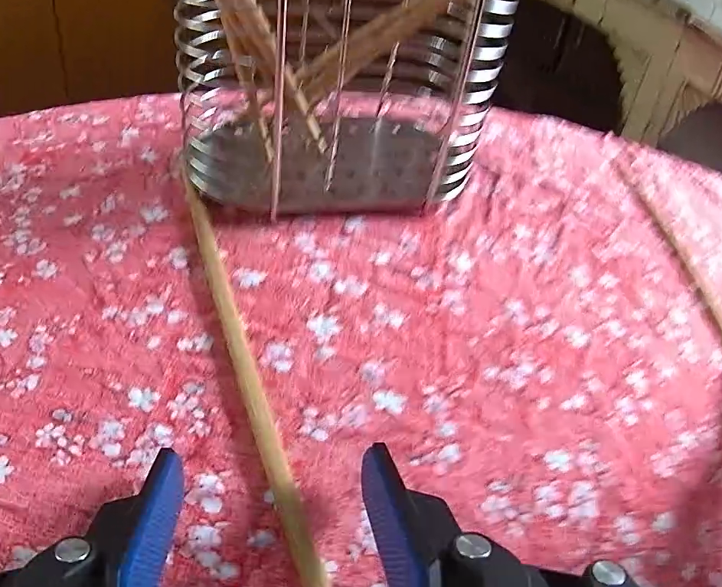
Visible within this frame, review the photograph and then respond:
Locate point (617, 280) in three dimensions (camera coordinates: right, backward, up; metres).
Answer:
(0.141, -0.232, 0.010)

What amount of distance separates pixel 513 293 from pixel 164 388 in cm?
14.8

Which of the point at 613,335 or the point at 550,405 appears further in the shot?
the point at 613,335

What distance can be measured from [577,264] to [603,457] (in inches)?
4.33

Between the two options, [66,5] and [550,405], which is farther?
[66,5]

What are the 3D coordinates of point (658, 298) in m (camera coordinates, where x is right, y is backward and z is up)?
(0.172, -0.231, 0.002)

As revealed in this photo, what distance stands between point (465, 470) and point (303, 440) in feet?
0.172

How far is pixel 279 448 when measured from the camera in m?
0.129

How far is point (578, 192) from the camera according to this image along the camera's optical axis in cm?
29.0

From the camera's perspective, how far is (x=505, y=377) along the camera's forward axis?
169 mm

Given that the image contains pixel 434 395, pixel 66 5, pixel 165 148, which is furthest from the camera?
pixel 66 5

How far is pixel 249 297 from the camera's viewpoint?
0.564 feet

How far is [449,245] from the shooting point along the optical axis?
0.715 feet

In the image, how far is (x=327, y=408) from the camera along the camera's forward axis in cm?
14.6

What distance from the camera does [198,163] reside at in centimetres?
20.6

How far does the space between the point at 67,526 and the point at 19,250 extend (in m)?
0.130

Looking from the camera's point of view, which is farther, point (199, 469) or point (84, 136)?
point (84, 136)

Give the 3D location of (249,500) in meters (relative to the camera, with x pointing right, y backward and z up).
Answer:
(-0.030, -0.120, -0.058)

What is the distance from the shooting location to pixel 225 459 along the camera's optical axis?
12.7 centimetres

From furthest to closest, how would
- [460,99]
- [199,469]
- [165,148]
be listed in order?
[165,148] → [460,99] → [199,469]

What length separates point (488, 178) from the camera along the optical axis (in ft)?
0.889

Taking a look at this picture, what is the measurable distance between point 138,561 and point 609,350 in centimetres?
19.8

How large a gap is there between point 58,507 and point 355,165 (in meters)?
0.185
